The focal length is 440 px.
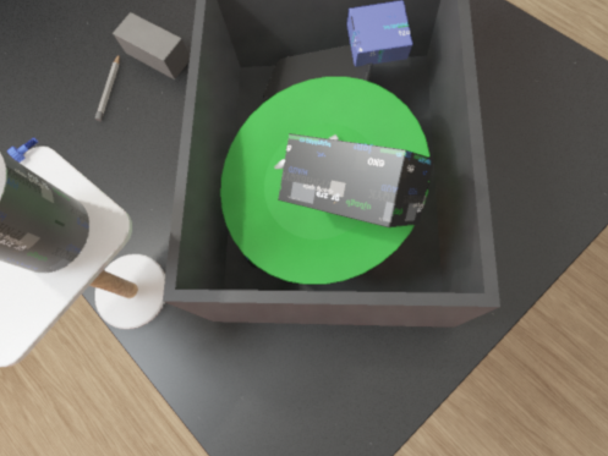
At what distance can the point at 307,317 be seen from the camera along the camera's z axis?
49.1 centimetres

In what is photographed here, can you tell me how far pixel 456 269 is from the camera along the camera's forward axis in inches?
18.94

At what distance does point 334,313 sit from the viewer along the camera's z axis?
0.454 m

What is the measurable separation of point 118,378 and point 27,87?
107.3 cm

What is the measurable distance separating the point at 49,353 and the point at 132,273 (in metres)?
1.207

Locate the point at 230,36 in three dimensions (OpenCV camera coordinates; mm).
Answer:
(-103, -268, 623)

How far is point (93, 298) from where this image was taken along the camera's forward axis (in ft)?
1.948

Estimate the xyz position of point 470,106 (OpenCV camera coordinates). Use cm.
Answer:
(16.1, -11.7, 44.2)

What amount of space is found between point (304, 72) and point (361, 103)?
5.54 inches

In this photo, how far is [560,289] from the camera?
1435mm

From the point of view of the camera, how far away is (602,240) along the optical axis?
4.830 feet

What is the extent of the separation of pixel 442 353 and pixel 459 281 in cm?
11.2

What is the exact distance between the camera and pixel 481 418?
1336 millimetres

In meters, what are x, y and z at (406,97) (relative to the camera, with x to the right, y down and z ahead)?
(0.145, -0.185, 0.643)

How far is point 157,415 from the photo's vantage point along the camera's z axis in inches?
55.85

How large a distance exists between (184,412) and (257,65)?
50.6 cm

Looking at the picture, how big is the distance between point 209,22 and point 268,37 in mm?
114

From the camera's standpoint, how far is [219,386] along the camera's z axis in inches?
21.35
